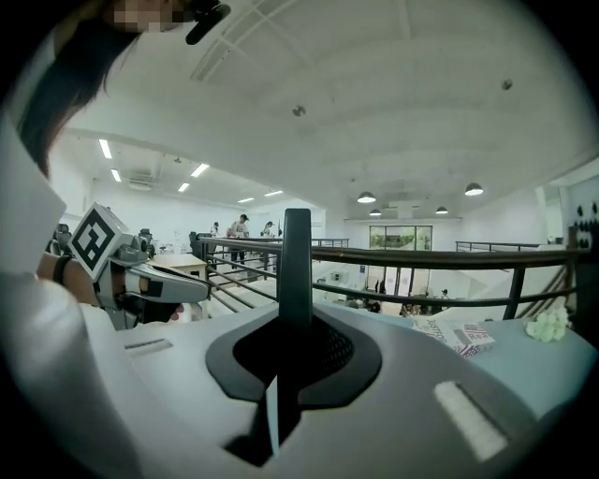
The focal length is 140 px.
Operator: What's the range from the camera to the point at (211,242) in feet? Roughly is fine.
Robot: Approx. 5 ft.
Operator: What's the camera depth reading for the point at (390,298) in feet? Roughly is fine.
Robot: Approx. 2 ft.
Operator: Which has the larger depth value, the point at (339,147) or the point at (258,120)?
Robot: The point at (339,147).
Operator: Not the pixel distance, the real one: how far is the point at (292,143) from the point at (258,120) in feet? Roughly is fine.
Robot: Approx. 3 ft.
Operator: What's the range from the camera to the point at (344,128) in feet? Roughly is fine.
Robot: Approx. 8 ft.
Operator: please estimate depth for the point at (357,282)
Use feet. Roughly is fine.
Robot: Approx. 20 ft.
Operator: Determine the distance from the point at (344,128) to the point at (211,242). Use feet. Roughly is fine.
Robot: Approx. 10 ft.
